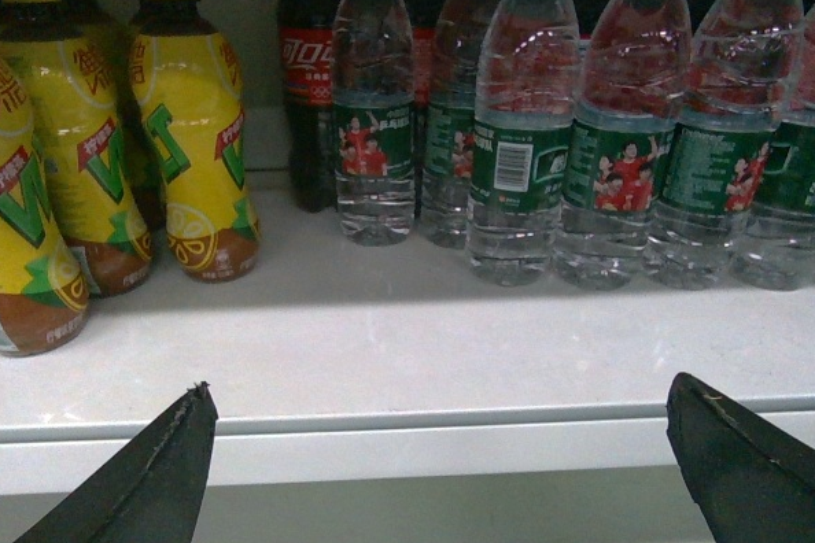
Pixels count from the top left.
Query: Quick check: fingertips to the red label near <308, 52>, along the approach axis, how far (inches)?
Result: 15.7 inches
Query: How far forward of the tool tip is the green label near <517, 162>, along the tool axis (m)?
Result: 0.272 metres
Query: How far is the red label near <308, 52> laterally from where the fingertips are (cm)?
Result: 7.2 centimetres to the left
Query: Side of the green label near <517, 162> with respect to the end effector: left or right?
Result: right
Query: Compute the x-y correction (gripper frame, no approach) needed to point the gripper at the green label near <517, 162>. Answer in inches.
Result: 2.9 inches to the right, then 1.7 inches down
